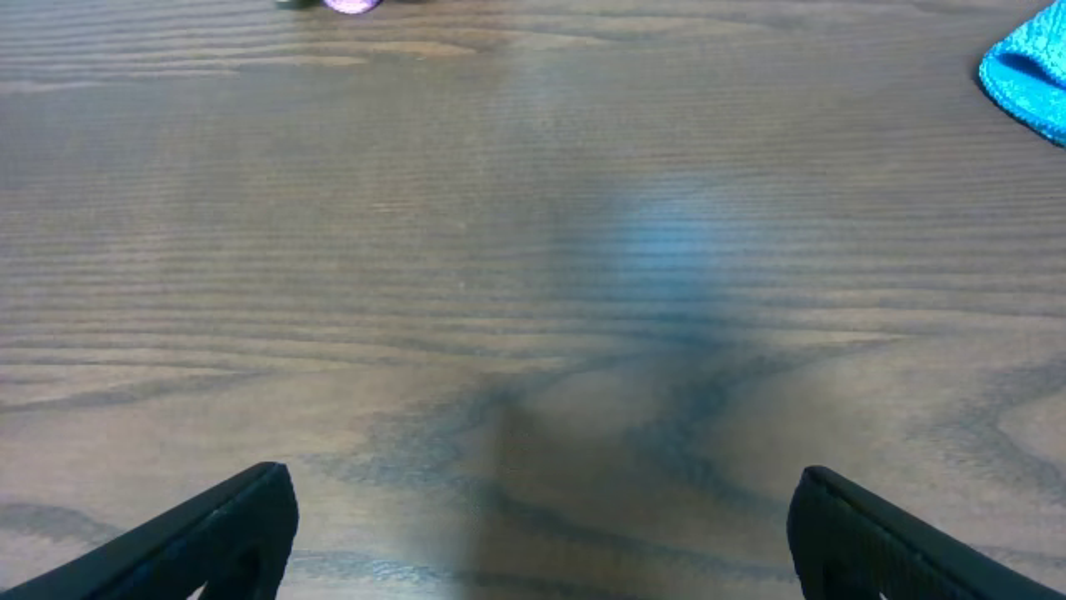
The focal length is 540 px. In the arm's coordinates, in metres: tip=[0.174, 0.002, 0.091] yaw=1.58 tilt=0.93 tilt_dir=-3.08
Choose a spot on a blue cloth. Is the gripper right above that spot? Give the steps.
Blue cloth: at (1023, 65)
Spot straight below the gripper: (554, 534)
Error right in the image ≈ 0.223 m
Error up in the image ≈ 0.202 m
Image right, in the arm's axes = (cos(yaw), sin(yaw)) = (cos(1.58), sin(1.58)) = (-0.009, 1.000)
Image up, in the arm's axes = (-sin(yaw), cos(yaw)) = (-1.000, -0.009)
Move = error right × image right + error up × image up = 0.223 × (-0.009, 1.000) + 0.202 × (-1.000, -0.009) = (-0.204, 0.221) m
Target = tip + move = (0.174, 0.002) + (-0.204, 0.221) = (-0.030, 0.223) m
Length of the move = √((-0.204)² + 0.221²) = 0.301 m
Lined up (within 0.02 m)? 0.301 ≥ 0.02, so no
